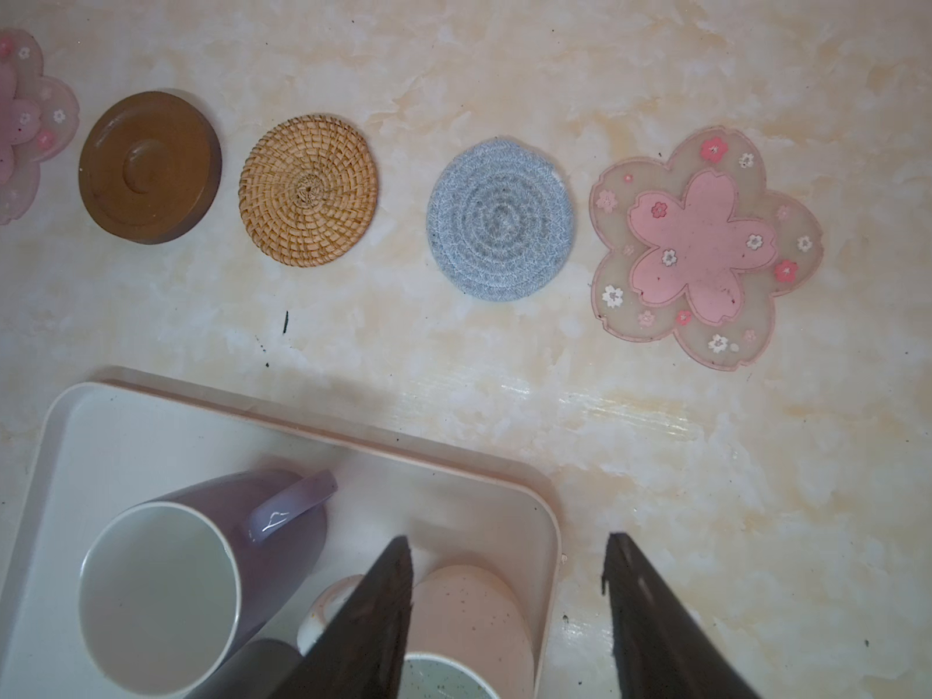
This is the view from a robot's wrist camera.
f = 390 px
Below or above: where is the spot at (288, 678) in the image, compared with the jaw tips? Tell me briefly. The spot at (288, 678) appears below the jaw tips in the image.
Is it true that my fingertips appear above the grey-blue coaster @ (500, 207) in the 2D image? No.
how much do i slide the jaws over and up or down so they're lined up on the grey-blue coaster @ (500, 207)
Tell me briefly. The offset is 0.002 m to the left and 0.037 m up.
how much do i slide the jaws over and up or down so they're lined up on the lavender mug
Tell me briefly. The offset is 0.196 m to the left and 0.147 m down.
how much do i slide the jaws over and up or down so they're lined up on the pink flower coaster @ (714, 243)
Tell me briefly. The offset is 0.143 m to the right and 0.019 m up.
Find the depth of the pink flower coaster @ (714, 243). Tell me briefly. Around 0.267 m.
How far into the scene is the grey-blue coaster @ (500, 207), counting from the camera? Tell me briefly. Maybe 0.279 m.
